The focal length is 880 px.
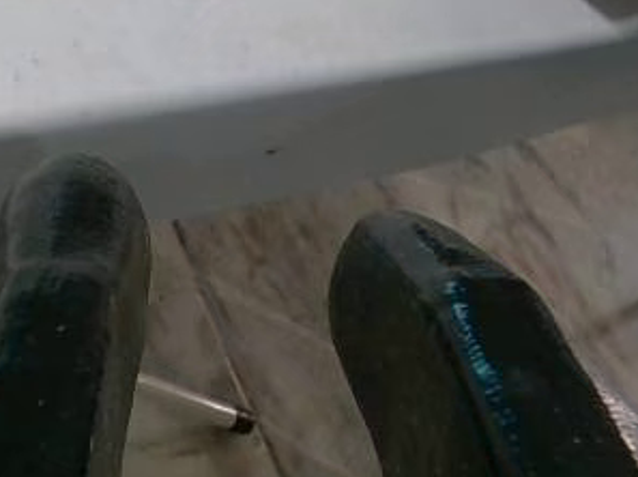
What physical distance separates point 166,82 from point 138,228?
51mm

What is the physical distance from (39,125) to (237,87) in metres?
0.038

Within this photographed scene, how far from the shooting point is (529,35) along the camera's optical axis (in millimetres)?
204

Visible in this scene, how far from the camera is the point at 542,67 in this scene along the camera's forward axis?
209 millimetres

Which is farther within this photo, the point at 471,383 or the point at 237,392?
the point at 237,392

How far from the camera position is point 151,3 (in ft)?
0.516

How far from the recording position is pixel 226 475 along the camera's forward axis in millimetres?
901

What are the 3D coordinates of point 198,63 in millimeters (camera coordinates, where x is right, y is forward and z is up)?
(-21, 152, 31)

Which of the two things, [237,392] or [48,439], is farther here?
[237,392]

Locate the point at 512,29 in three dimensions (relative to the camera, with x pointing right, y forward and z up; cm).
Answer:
(4.3, 20.3, 4.7)

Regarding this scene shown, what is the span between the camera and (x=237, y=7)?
167 mm

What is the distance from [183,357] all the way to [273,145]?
796 mm

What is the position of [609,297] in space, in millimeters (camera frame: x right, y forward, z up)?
(402, 1315, -81)

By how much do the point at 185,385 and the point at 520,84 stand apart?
76.3 centimetres

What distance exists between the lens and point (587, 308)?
1276 millimetres

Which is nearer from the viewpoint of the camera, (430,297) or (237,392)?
(430,297)

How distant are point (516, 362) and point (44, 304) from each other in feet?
0.119

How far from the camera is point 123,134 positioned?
14.0cm

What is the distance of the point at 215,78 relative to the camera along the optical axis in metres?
0.151

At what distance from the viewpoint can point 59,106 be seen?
134 millimetres

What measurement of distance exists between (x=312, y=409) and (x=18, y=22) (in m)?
0.868
